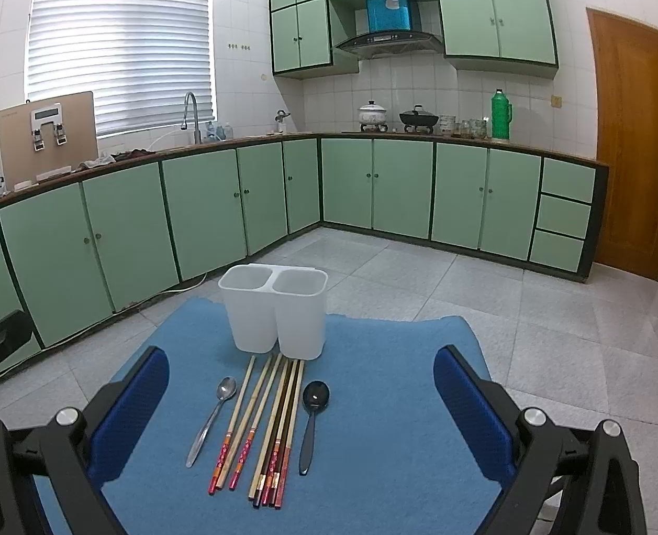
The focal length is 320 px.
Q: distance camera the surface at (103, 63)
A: That's 133.5 cm.
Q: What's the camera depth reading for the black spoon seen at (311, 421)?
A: Maybe 37.1 cm.
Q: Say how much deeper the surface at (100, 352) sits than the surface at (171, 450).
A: Around 85.1 cm deeper.
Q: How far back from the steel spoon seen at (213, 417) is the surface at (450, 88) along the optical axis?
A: About 180.0 cm.
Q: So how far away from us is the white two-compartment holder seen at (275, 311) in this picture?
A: The white two-compartment holder seen at (275, 311) sits about 44.3 cm away.
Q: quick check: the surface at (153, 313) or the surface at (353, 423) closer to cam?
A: That would be the surface at (353, 423).
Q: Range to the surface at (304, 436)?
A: The depth is 34.9 cm.
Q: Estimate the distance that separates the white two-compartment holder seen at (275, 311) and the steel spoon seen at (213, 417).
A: Looks like 17.1 cm.
